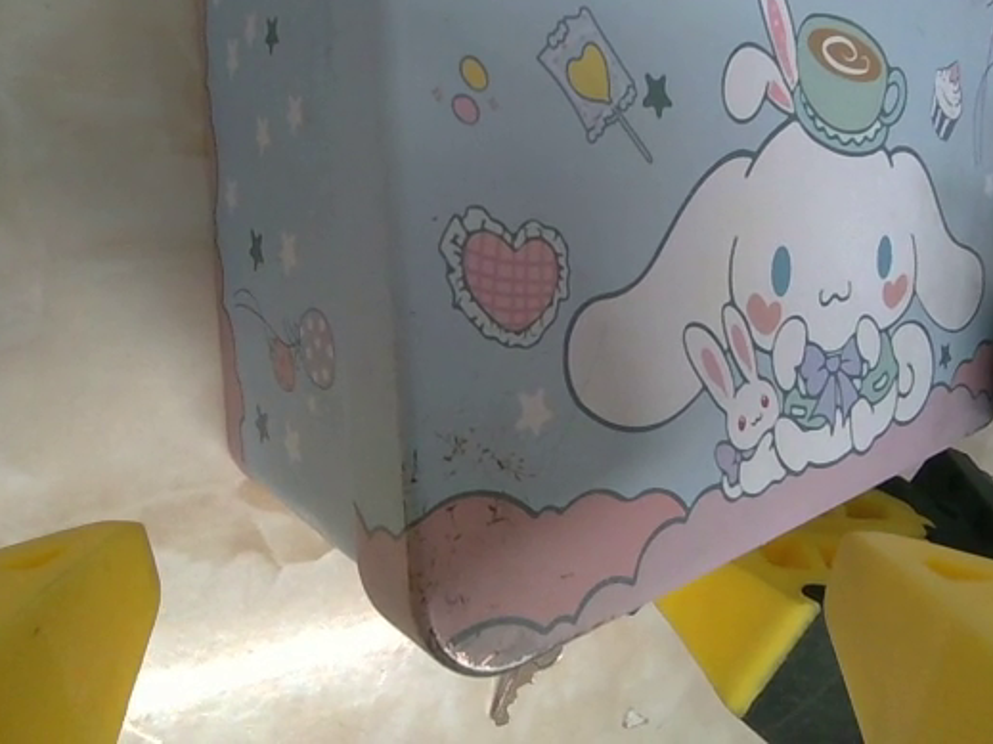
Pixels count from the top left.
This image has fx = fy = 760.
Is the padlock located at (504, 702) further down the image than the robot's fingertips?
yes
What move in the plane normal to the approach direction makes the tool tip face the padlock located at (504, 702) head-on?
right: 0.00 meters, then down: 0.11 meters
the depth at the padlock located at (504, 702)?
0.19 meters
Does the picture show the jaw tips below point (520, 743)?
no
